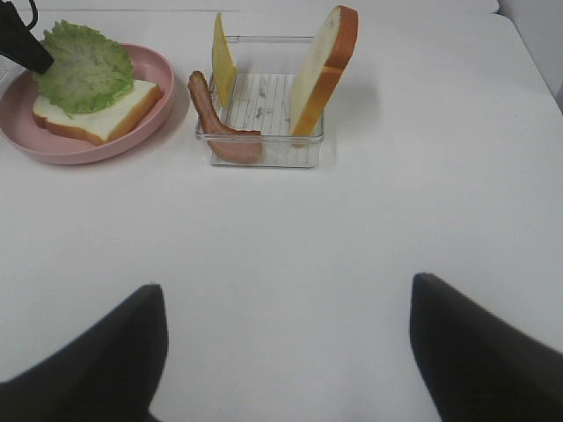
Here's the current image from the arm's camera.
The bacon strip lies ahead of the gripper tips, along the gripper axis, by 0.35 m.
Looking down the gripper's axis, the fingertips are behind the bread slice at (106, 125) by 0.39 m.
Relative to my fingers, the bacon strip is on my left.
